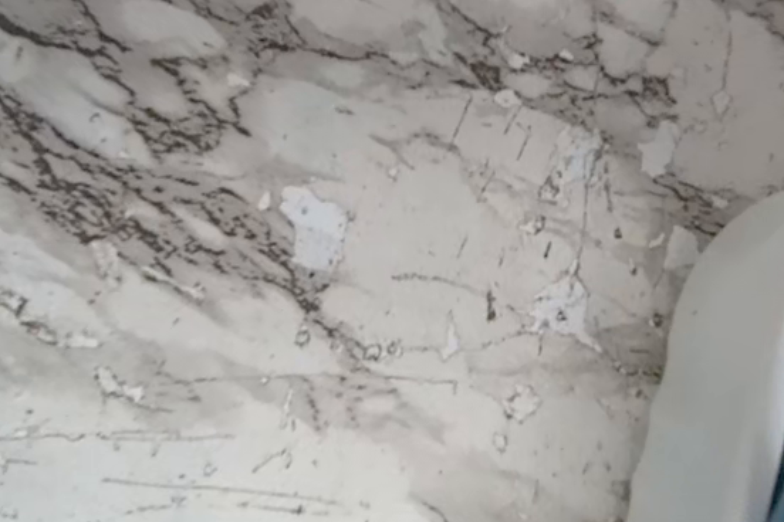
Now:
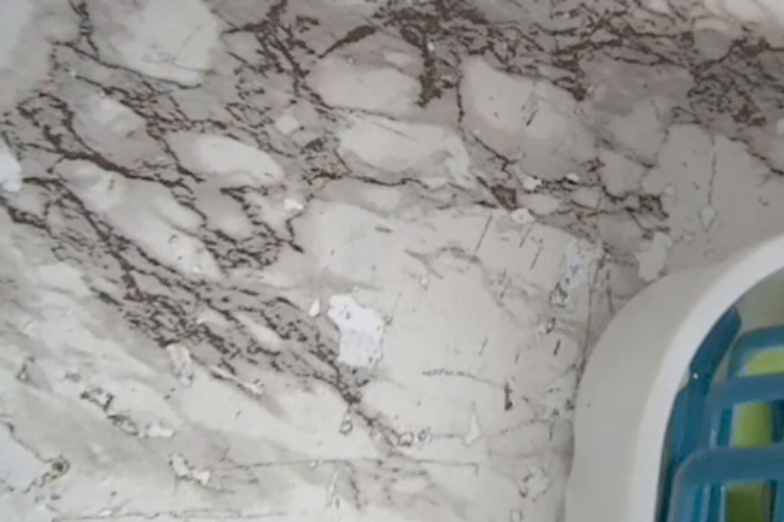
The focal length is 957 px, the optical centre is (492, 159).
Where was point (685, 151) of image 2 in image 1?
[696, 27]
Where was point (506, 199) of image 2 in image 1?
[488, 78]
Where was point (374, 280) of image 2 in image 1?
[334, 169]
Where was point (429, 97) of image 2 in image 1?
out of view
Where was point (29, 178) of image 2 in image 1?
out of view
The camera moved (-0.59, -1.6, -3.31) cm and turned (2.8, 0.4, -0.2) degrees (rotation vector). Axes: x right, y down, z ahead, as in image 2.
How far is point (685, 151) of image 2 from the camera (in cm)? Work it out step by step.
In image 1: (696, 27)
Lens distortion: small, but non-square pixels can throw off triangulation
Depth by eye ≈ 26.3 cm
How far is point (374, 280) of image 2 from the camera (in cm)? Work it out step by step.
In image 1: (334, 169)
Lens distortion: small, but non-square pixels can throw off triangulation
Depth by eye ≈ 23.6 cm
